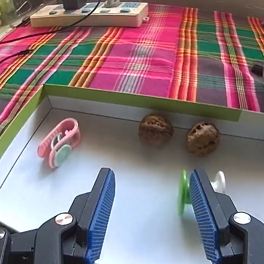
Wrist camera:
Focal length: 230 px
Determine the distance from the pink plastic clip near (59, 140) to the shallow cardboard tray near (137, 99). No need to be exact. Tell me briefly.
Answer: Somewhere around 8cm.
How do the point at (174, 182) and the point at (190, 224) compare, which is closer to the camera? Tell me briefly.
Answer: Going with the point at (190, 224).
How far is it from the point at (146, 24) over to the point at (190, 224)? No need to be exact. Tell me briefly.
Answer: Approximately 36cm.
Give me the depth of the point at (146, 24). No need to be exact. Answer in a sentence.
Answer: I'd say 39cm.
Which is the closer of the two, the shallow cardboard tray near (137, 99) or the point at (128, 247)? Answer in a sentence.
Answer: The point at (128, 247) is the nearer one.
The point at (247, 194) nearer to the lens than the point at (131, 128)?
Answer: yes
What is the distance between the point at (126, 169) and the point at (174, 182), measured point to point? No need to be exact. Tell me briefly.
Answer: Somewhere around 4cm.
The pink plastic clip near (59, 140) is less than 40cm from camera, true?
Answer: yes
